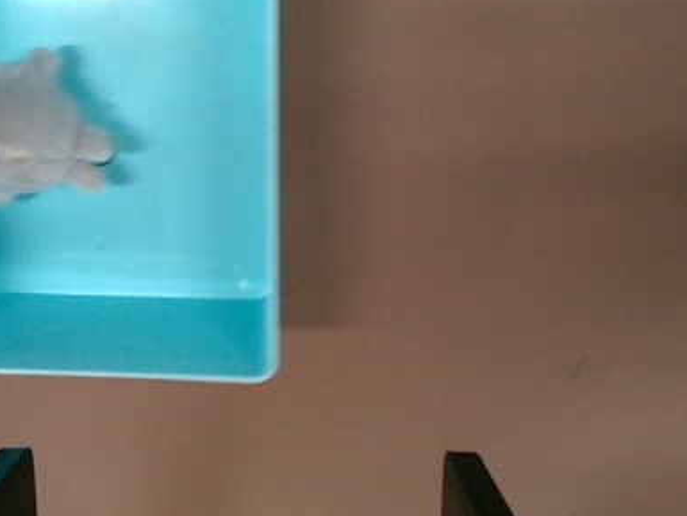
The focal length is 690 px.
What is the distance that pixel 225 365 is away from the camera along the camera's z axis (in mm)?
455

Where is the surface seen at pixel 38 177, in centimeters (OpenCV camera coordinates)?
(-20.0, -5.3, 43.6)

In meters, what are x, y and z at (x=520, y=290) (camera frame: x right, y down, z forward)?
(0.132, 0.024, 0.538)

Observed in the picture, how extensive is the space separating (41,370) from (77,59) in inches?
8.39

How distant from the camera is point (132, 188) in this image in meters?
0.497

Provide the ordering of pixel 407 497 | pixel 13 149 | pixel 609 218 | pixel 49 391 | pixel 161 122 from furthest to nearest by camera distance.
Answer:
pixel 407 497 → pixel 49 391 → pixel 609 218 → pixel 161 122 → pixel 13 149

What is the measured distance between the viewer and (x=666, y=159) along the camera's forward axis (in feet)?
1.646

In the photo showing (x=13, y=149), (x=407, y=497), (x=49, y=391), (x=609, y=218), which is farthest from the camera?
(x=407, y=497)

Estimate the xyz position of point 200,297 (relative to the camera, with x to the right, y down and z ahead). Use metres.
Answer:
(-0.111, 0.030, 0.532)

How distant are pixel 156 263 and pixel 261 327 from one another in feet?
0.326

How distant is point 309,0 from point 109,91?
0.501ft

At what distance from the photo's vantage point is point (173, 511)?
617mm

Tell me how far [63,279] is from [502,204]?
0.338m

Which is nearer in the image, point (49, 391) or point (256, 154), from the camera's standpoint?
point (256, 154)

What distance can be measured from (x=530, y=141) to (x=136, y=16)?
285 millimetres

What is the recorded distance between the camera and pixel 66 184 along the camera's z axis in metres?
0.495

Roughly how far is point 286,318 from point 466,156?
7.23 inches

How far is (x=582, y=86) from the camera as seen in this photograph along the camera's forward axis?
47.9 centimetres

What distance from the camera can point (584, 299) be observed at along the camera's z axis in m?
0.543

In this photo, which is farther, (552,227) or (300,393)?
(300,393)

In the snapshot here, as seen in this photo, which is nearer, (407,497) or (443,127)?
(443,127)

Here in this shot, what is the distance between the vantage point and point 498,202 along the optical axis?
1.673 feet

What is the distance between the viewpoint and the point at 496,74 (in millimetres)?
474
